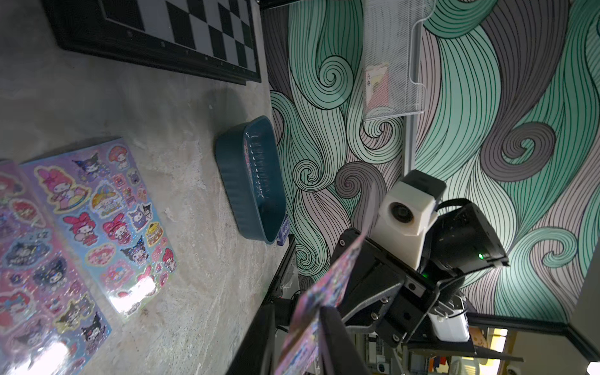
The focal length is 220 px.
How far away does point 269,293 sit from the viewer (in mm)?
599

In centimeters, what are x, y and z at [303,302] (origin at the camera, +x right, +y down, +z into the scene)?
(0.1, 4.6, 9.2)

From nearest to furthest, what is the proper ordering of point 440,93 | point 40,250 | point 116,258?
1. point 40,250
2. point 116,258
3. point 440,93

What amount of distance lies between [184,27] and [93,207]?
22.7 centimetres

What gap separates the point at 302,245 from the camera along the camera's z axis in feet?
2.882

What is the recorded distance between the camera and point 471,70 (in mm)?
599

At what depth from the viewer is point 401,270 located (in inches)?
8.26

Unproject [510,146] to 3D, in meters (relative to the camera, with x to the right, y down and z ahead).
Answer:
(0.602, -0.110, 0.629)

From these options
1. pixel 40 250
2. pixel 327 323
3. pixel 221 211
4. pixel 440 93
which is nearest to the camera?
pixel 327 323

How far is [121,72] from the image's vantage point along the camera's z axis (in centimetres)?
23.6

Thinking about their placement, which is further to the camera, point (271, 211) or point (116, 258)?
point (271, 211)

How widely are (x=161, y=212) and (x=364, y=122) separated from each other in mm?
611

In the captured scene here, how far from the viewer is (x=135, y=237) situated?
241mm

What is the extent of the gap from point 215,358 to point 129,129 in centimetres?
37.1

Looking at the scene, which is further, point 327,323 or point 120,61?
point 120,61

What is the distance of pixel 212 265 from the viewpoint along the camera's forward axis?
1.228 feet

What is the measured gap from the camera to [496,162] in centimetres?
64.8

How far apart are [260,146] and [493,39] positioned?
0.652 meters

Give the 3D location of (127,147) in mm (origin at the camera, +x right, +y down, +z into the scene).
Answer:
(-193, -42, 238)

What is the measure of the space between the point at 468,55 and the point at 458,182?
331mm

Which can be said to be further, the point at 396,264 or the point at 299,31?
the point at 299,31

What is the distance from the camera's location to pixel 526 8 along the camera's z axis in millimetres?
543

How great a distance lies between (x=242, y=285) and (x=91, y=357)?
28.8 centimetres
